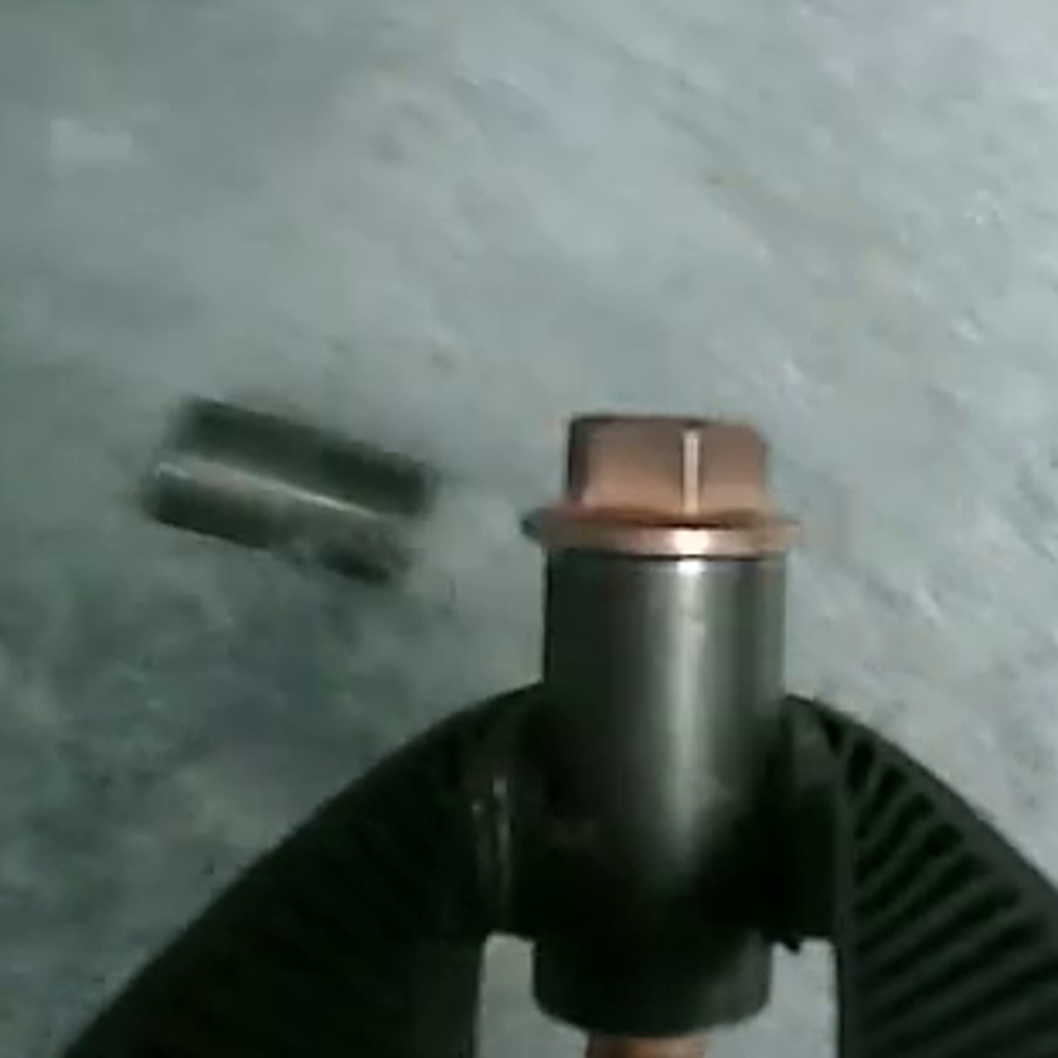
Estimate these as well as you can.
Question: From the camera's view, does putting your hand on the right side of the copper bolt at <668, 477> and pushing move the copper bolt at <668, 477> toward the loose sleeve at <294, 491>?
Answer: yes

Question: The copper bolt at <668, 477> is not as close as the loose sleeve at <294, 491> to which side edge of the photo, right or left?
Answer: left

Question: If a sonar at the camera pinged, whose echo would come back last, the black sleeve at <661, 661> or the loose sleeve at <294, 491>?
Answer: the loose sleeve

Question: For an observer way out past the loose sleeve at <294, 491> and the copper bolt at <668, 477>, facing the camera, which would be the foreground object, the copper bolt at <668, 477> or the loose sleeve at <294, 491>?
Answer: the loose sleeve

